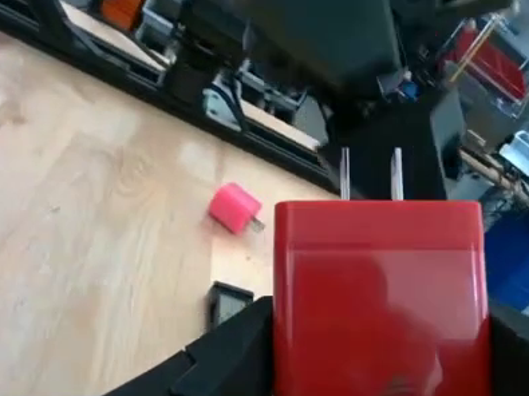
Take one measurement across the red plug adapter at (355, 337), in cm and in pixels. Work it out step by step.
Physical size ≈ 4.2 cm
Edge pixels: (273, 339), (489, 336)
Apparent size = √((489 − 273)² + (339 − 336)²) = 216 px
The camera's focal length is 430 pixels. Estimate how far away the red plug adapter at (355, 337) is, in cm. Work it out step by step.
Distance from the camera = focal length × physical size / apparent size = 430 × 4.2 / 216 = 8.4 cm
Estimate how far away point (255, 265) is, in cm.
40.9
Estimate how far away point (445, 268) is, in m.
0.084
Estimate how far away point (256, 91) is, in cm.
215.3
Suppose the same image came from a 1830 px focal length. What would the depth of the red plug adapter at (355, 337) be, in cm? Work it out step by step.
Distance from the camera = focal length × physical size / apparent size = 1830 × 4.2 / 216 = 35.6 cm
